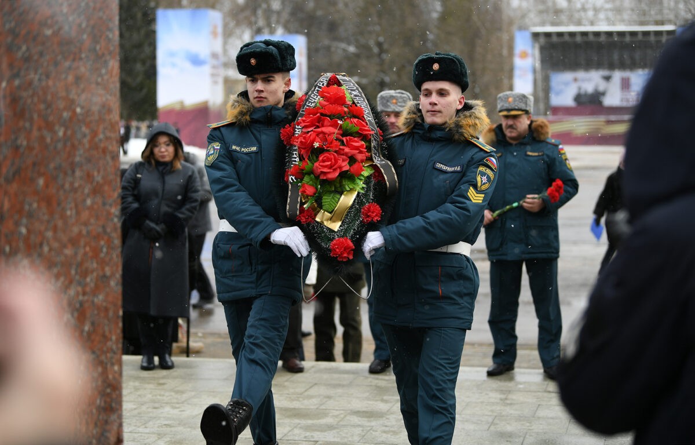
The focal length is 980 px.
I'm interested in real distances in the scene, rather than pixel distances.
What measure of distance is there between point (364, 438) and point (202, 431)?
4.98 feet

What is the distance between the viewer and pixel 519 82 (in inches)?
1462

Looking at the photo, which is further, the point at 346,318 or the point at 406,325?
the point at 346,318

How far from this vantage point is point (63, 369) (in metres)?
2.74

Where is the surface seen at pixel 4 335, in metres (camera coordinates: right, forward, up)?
(-0.83, 2.37, -0.27)

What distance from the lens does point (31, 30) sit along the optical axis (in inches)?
103

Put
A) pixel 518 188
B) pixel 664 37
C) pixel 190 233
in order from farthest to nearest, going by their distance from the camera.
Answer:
1. pixel 664 37
2. pixel 190 233
3. pixel 518 188

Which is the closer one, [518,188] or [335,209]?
[335,209]

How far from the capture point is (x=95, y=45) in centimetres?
288

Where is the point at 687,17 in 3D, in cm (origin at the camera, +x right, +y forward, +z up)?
(1227, 3550, 742)

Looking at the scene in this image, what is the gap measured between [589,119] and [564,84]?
2227mm

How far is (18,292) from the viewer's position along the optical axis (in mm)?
2580

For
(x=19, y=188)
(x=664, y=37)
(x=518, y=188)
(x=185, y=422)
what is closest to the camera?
(x=19, y=188)

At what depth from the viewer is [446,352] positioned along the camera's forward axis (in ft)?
14.6

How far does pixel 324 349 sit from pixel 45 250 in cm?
560

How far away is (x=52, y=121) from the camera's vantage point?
2.71 m

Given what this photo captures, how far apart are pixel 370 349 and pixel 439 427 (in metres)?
5.29

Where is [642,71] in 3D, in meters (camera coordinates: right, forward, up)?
(14.52, 48.34, 7.42)

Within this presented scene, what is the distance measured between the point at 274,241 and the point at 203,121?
1781 centimetres

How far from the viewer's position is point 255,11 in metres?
50.4

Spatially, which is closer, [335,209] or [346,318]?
[335,209]

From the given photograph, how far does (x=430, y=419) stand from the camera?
4336 mm

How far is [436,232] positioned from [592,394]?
8.21 feet
